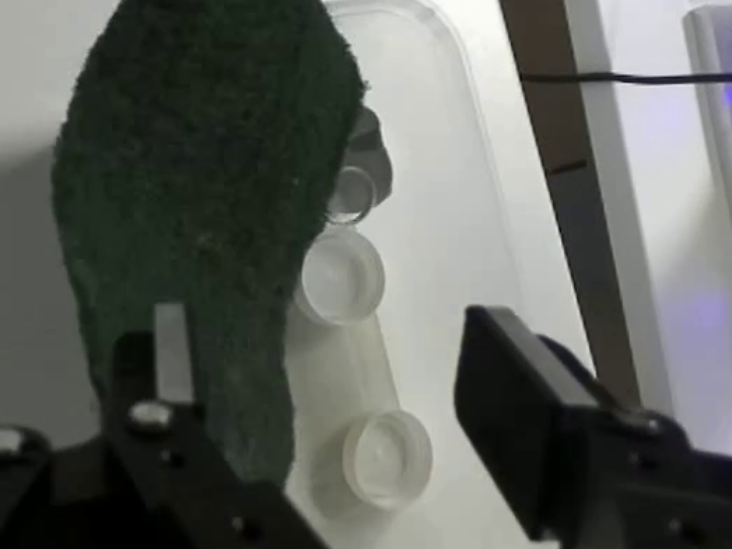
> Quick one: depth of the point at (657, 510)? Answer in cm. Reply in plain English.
The depth of the point at (657, 510) is 11.3 cm.
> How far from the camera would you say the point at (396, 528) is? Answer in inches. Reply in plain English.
The range from the camera to the point at (396, 528) is 13.4 in.
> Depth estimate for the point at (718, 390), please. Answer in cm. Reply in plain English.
Looking through the camera, the point at (718, 390) is about 65.4 cm away.
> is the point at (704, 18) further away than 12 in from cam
yes
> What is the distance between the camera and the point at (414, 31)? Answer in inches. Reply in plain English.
Looking through the camera, the point at (414, 31) is about 14.3 in away.
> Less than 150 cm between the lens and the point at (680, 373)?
yes
